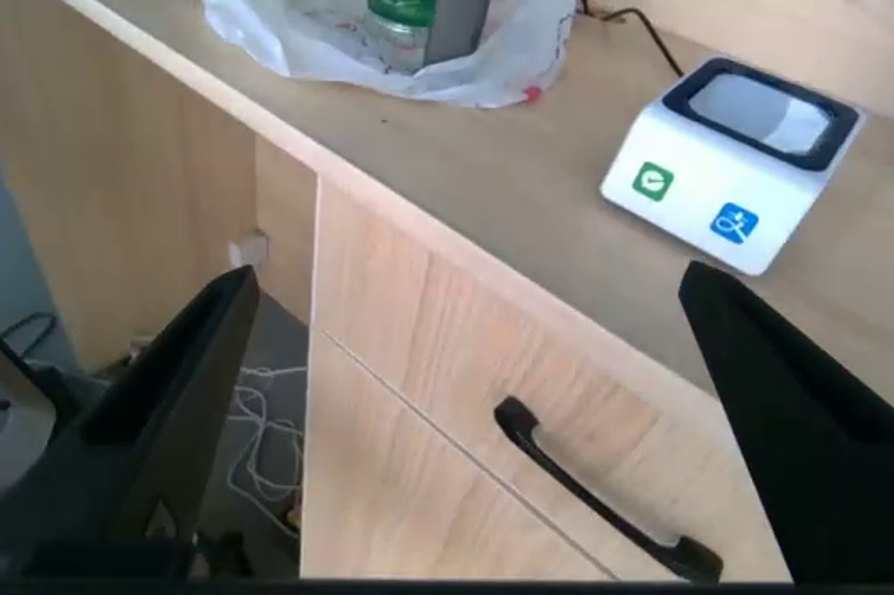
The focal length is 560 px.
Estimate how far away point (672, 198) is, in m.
0.296
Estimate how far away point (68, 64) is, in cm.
87.4
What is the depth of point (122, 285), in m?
1.226
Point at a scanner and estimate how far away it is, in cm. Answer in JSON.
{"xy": [732, 160], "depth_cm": 27.2}
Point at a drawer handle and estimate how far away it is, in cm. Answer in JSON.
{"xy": [586, 494], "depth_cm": 30.1}
